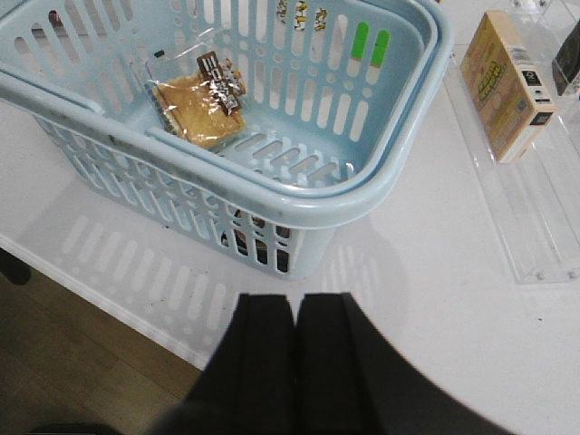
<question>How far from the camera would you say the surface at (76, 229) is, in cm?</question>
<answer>The depth is 43 cm.</answer>
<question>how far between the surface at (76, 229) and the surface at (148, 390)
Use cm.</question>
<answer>Just about 86 cm.</answer>
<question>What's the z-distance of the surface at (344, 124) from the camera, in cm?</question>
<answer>Roughly 46 cm from the viewpoint.</answer>
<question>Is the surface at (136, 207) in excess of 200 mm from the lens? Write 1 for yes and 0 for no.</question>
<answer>1</answer>
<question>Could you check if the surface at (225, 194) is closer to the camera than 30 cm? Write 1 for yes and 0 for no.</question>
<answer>1</answer>
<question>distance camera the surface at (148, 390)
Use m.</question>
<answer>Looks like 1.15 m.</answer>
